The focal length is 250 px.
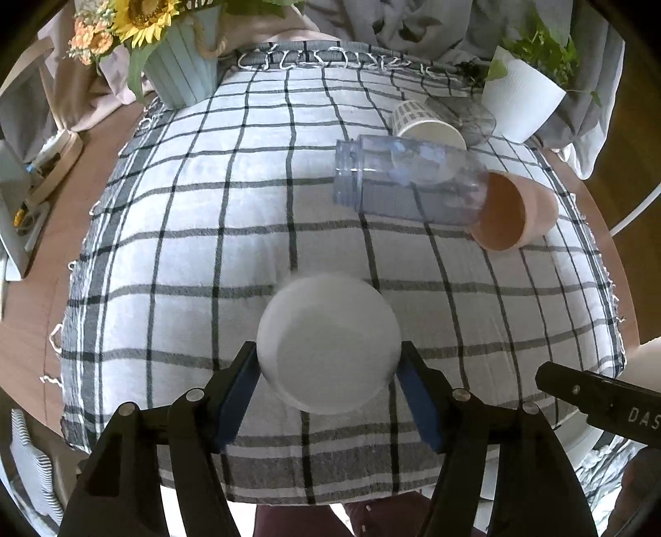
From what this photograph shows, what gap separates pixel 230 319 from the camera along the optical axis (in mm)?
170

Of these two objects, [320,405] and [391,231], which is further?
[391,231]

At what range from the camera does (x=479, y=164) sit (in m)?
0.163

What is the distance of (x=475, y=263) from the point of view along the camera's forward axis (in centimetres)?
20.1

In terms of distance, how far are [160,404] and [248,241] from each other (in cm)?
14.6

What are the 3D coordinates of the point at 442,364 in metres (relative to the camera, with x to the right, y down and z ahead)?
(0.083, 0.061, 0.165)

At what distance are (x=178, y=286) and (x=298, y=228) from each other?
0.108 m

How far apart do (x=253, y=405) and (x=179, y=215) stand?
0.573 feet

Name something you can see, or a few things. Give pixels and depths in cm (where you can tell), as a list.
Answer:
- grey tinted cup [471,115]: 22.9 cm
- checked cloth [206,231]: 19.5 cm
- clear plastic cup [409,181]
- pink cup [512,210]: 16.4 cm
- white patterned cup [425,124]: 17.6 cm
- sunflower pot [181,70]

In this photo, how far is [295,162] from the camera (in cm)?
23.1

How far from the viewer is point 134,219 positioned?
19.6 centimetres

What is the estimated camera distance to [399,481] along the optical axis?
13.1 centimetres

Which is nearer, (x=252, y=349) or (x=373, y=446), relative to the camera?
(x=252, y=349)

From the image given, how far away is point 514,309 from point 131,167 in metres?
0.455

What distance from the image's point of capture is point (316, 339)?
96 millimetres

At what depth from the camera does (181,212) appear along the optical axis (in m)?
0.201

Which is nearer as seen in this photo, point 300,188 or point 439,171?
point 439,171

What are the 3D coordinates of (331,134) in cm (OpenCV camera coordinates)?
(0.4, -16.6, 25.4)
